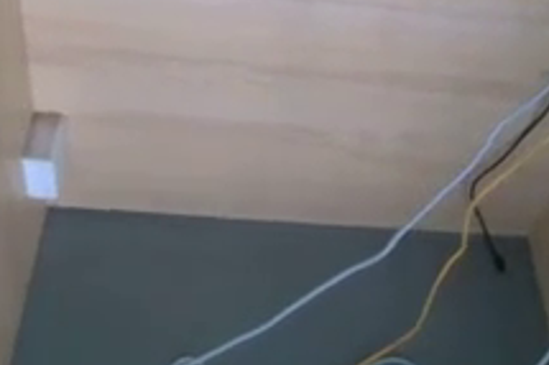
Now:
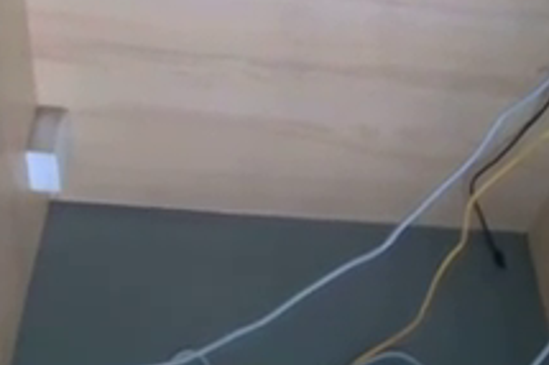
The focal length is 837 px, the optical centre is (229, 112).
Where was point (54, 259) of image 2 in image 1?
[53, 265]
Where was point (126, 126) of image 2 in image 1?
[124, 132]
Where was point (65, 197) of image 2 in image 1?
[63, 203]
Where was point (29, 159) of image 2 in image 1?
[25, 165]
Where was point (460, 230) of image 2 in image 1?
[461, 235]
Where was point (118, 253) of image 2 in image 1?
[117, 260]
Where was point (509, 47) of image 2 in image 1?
[509, 51]
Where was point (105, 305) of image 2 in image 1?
[104, 311]
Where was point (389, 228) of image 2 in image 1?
[390, 233]
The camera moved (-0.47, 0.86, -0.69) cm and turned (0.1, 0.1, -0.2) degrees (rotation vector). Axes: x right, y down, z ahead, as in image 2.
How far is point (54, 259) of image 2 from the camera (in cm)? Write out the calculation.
In image 1: (53, 265)
Lens distortion: small
Corrected for the turn = (53, 265) rotated by (-0.1, -0.1, 0.2) degrees = (51, 266)
Parallax in y = 266 - 259 = 7 px, too small to triangulate
Depth by eye ≈ 119.8 cm
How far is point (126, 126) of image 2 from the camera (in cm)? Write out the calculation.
In image 1: (124, 132)
Lens distortion: small
Corrected for the turn = (124, 132) rotated by (-0.1, -0.1, 0.2) degrees = (122, 133)
Parallax in y = 133 - 126 = 7 px, too small to triangulate
Depth by eye ≈ 116.1 cm
